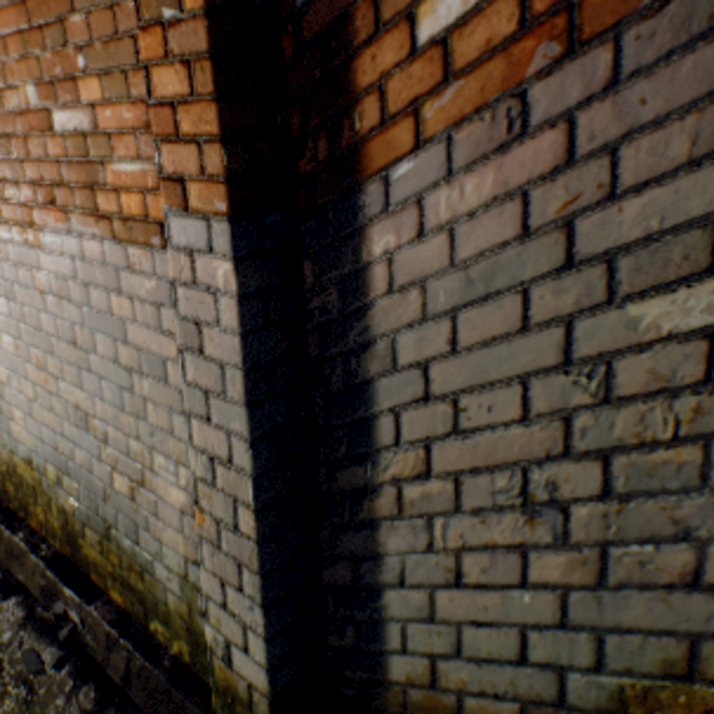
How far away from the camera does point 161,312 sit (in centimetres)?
235

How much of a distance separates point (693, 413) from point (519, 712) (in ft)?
2.75

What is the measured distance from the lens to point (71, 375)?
294 centimetres

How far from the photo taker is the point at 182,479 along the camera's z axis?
8.36 ft

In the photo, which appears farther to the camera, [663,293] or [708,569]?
[708,569]

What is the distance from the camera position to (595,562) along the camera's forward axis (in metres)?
1.59

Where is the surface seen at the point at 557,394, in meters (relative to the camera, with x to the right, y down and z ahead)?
(0.36, 0.06, 1.53)

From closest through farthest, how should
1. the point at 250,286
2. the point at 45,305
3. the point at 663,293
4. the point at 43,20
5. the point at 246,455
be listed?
1. the point at 663,293
2. the point at 250,286
3. the point at 246,455
4. the point at 43,20
5. the point at 45,305

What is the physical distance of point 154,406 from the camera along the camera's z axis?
255 centimetres

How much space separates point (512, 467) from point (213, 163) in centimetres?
90

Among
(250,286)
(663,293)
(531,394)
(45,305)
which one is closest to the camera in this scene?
(663,293)

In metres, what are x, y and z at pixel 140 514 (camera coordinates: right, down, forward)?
(-0.83, 0.58, 2.83)

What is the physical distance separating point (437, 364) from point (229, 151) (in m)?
0.65

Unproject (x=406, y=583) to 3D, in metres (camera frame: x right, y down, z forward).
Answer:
(0.10, 0.53, 1.95)

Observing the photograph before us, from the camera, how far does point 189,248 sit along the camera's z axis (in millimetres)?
1793

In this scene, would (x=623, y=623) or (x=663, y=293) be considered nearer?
(x=663, y=293)

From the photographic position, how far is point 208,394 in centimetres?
192

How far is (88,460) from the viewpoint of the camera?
303 centimetres

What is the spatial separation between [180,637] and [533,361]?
1.94 m

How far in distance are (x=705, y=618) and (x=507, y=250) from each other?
71 cm

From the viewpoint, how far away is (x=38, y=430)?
3318 mm

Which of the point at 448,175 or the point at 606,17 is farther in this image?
the point at 448,175

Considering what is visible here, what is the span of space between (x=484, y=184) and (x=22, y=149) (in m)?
2.01
